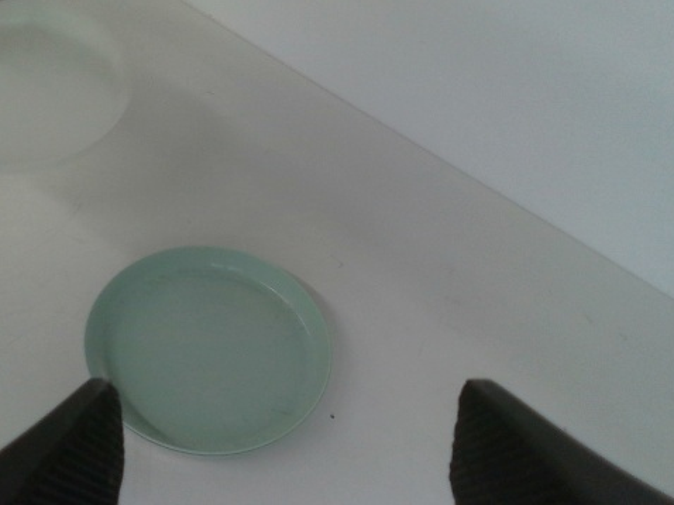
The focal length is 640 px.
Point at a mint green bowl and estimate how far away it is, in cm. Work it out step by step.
Location: (207, 349)
Opposite edges: (85, 350), (332, 350)
Size in the image = 332 - 85 = 247 px
Actual size: about 18.8 cm
Depth = focal length * actual size / size in the image = 640 * 18.8 / 247 = 48.7 cm
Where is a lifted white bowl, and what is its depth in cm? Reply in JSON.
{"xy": [6, 82], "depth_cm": 61.5}
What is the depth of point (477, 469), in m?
0.108
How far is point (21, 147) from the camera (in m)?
0.590
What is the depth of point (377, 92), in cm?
71.7
